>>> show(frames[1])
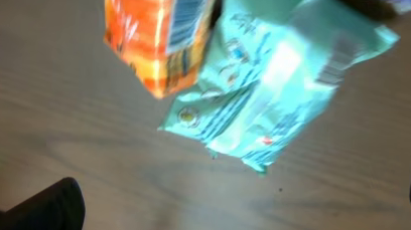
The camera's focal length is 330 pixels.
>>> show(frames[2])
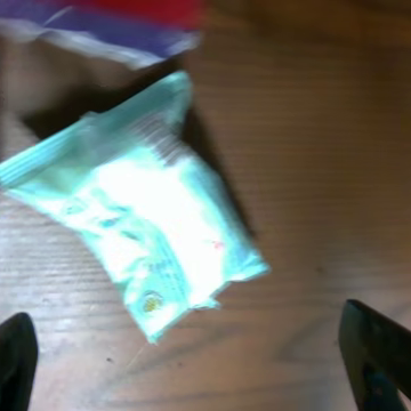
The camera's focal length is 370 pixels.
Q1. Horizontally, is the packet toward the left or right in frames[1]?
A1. right

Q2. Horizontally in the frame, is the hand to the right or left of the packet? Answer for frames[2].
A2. right

